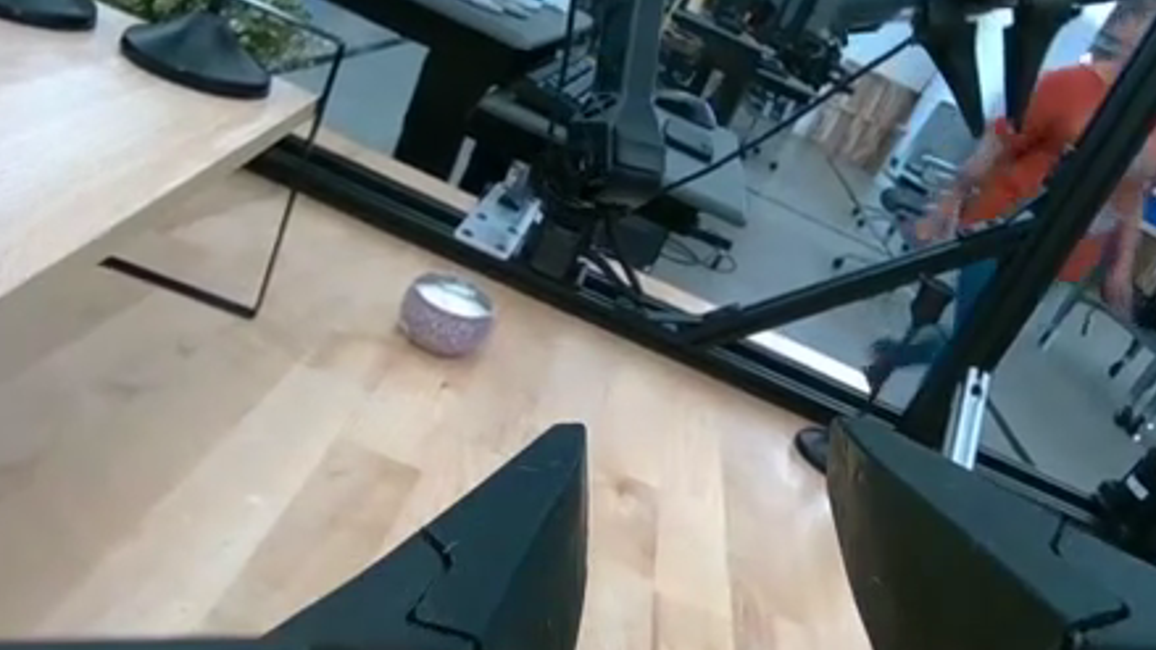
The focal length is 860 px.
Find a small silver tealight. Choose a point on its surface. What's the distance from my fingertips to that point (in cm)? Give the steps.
Where the fingertips would meet: pixel (702, 449), depth ≈ 11.0 cm
Small silver tealight: pixel (443, 306), depth ≈ 56.6 cm
Ahead = object depth - fingertip depth = 56.6 - 11.0 = 45.6 cm
Right of the fingertips ≈ -12.9 cm
Down from the fingertips ≈ -1.5 cm
Total distance = √(ahead² + right² + down²) = √(45.6² + (-12.9)² + (-1.5)²) = 47.4 cm
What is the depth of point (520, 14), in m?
1.124
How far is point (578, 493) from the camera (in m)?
0.091
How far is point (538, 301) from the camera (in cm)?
72.1
